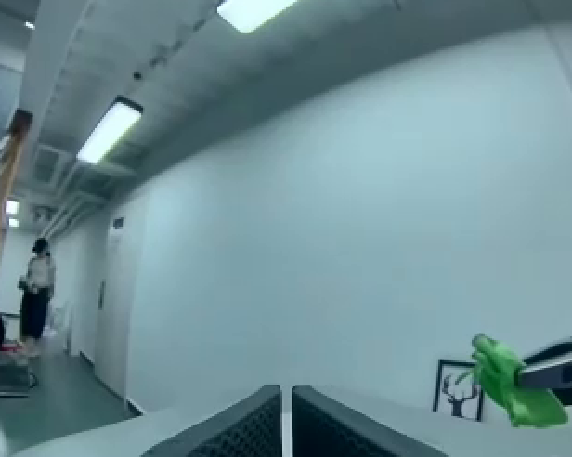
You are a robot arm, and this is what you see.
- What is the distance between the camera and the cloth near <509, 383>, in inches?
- About 9.7 in.
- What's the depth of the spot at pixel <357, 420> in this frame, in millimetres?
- About 72 mm.
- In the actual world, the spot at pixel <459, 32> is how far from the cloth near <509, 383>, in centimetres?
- About 133.6 cm.
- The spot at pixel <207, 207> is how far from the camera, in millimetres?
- About 1769 mm.
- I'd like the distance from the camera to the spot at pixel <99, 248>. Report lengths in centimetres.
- About 317.7 cm.
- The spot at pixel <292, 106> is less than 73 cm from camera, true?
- No.
